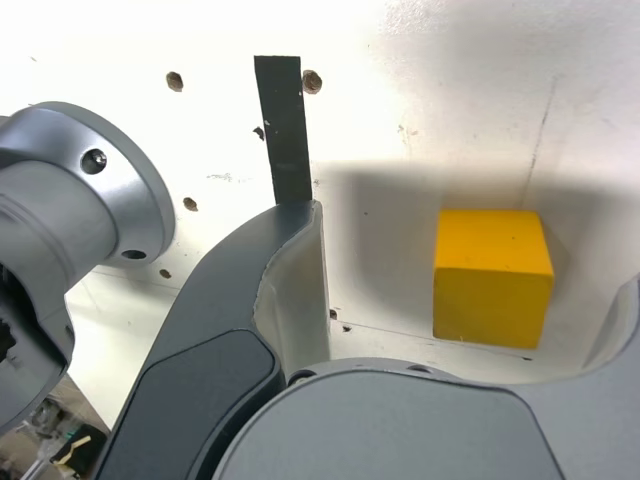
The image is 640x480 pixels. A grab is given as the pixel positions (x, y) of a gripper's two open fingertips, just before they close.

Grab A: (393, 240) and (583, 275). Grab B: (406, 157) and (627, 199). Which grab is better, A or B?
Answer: A

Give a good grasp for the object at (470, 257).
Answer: [[411, 256], [566, 264]]

